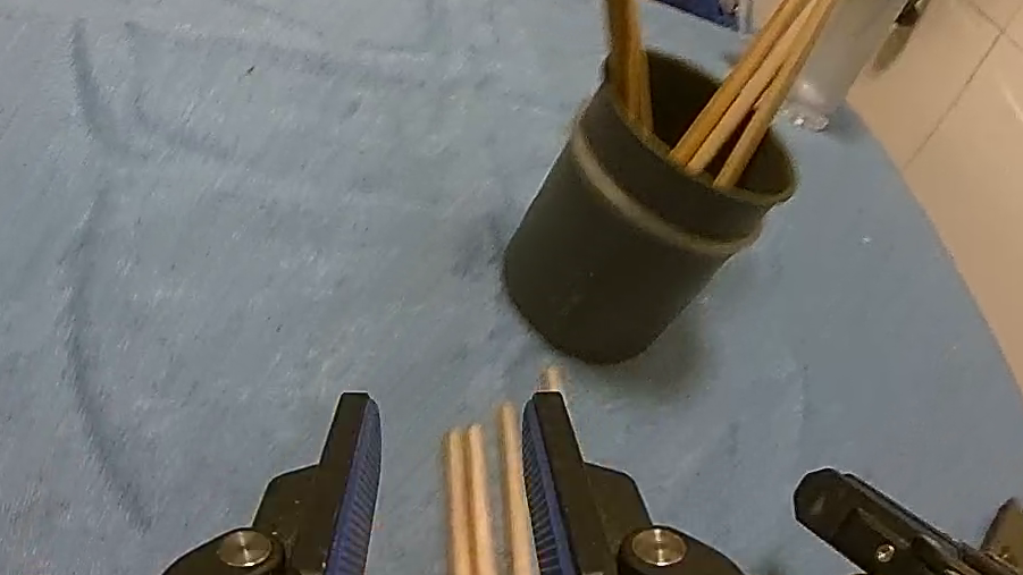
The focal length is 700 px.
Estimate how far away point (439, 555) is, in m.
0.199
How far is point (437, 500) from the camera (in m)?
0.213
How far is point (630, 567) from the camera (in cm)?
7.5
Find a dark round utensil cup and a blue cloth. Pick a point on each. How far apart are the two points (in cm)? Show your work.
Dark round utensil cup: pixel (619, 238), depth ≈ 23.2 cm
Blue cloth: pixel (216, 161), depth ≈ 28.4 cm
Gap in the image plane ≈ 16.0 cm
Depth gap = 28.4 - 23.2 = 5.2 cm
Total distance = sqrt(gap in the image plane^2 + depth gap^2) = sqrt(16.0^2 + 5.2^2) = 16.8 cm
